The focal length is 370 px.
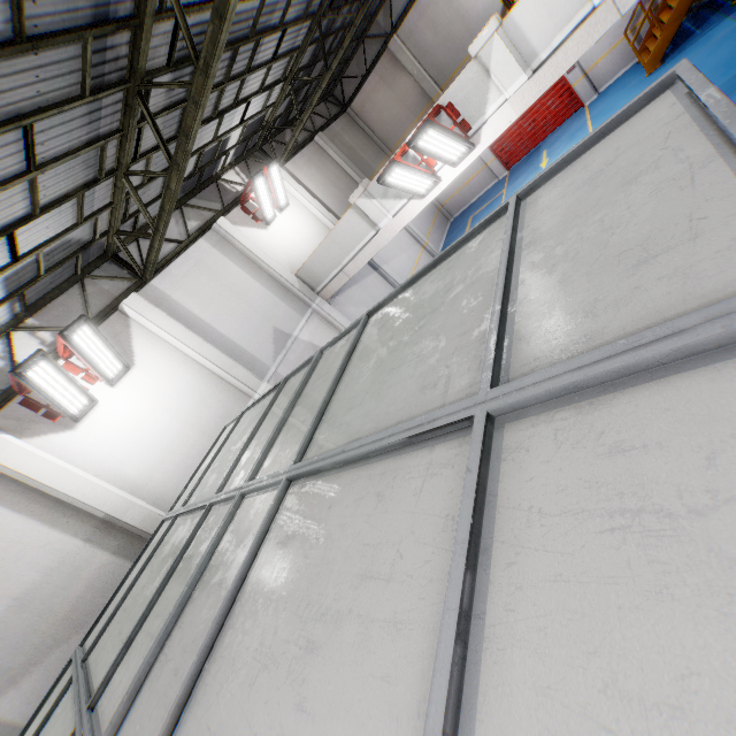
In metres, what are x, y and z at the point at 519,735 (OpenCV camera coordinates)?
(0.33, 0.81, 0.81)

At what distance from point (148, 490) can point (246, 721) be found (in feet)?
25.9

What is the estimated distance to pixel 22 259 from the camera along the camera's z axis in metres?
6.59

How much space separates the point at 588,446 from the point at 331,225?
49.2 ft

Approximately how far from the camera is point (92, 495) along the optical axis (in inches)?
287

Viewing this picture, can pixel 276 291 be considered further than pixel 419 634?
Yes

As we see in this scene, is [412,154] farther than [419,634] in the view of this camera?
Yes

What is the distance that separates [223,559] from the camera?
9.76 feet

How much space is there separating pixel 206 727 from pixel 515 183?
19.7 meters

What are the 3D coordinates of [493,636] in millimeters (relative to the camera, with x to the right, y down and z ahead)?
(337, 719, 985)

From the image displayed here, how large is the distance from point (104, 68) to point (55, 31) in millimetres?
1063

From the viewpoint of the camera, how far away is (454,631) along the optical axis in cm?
102

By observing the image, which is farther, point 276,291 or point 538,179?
point 276,291

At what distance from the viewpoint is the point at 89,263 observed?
898 centimetres

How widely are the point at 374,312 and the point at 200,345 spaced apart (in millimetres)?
7219

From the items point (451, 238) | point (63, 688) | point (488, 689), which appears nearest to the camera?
point (488, 689)

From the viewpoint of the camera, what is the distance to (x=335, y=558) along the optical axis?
5.82 ft

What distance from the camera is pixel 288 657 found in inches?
62.9

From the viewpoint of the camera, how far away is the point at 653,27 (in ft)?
44.4

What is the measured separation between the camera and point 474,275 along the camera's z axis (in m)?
2.55

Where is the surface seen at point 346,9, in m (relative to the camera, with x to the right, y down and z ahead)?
(-0.73, -12.28, 12.62)

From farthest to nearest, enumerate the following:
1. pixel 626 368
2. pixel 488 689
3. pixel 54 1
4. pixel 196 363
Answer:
pixel 196 363 > pixel 54 1 > pixel 626 368 > pixel 488 689

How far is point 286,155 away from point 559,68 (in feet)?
32.9
